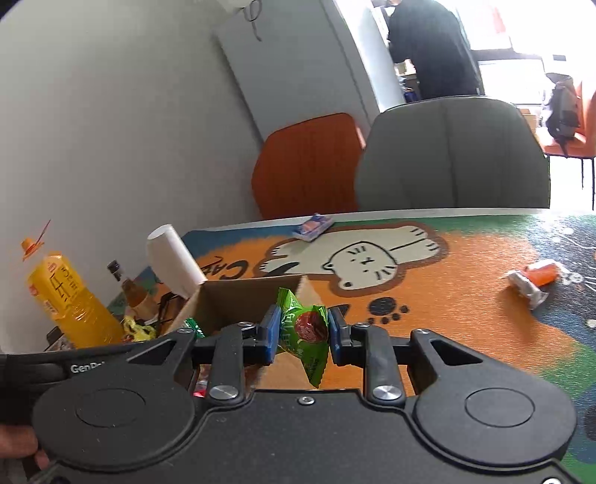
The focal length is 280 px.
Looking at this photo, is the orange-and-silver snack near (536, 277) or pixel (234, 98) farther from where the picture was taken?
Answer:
pixel (234, 98)
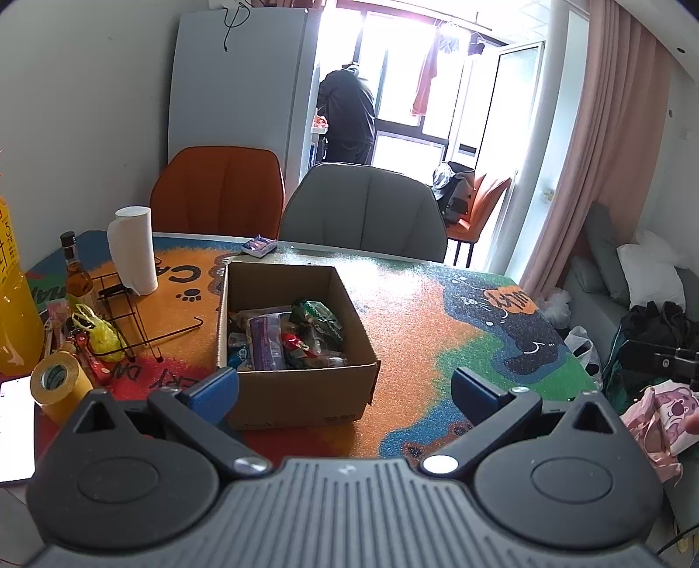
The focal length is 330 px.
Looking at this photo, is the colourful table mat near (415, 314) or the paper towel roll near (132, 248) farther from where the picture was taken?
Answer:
the colourful table mat
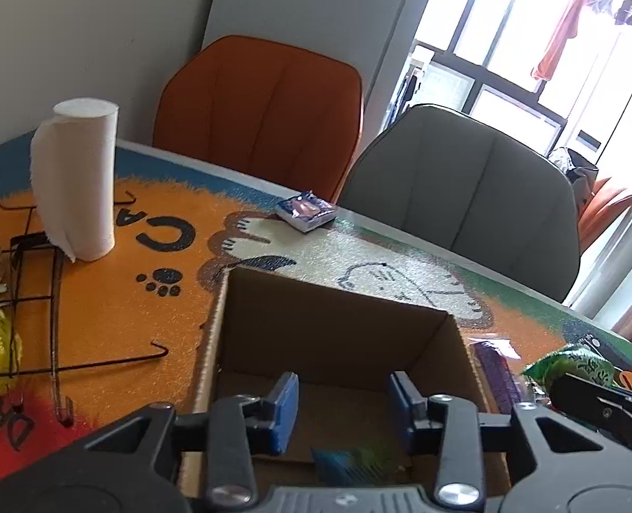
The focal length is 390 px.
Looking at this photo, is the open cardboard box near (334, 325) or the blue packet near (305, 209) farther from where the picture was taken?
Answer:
the blue packet
